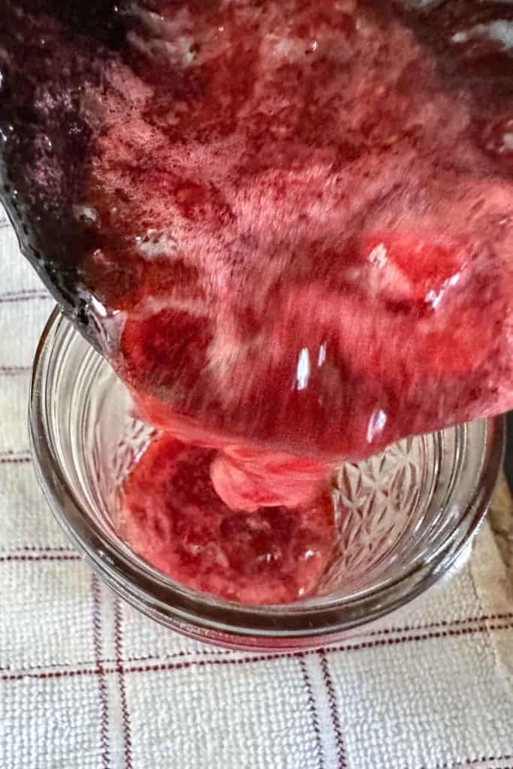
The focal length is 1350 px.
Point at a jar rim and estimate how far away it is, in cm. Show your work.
Location: (218, 611)
Opposite edges: (49, 500), (417, 596)
Apparent span = sqrt((417 - 49)^2 + (596 - 500)^2) = 380 px
Real span: about 6.4 cm
Depth = focal length * real span / apparent span = 1350 * 6.4 / 380 = 22.7 cm
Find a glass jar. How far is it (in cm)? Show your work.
Location: (372, 532)
Opposite edges: (33, 455), (463, 555)
Apparent span = sqrt((463 - 33)^2 + (555 - 455)^2) = 441 px
Real span: about 8.0 cm
Depth = focal length * real span / apparent span = 1350 * 8.0 / 441 = 24.5 cm
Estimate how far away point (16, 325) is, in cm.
29.7
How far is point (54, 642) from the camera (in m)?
0.256
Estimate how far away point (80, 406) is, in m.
0.261
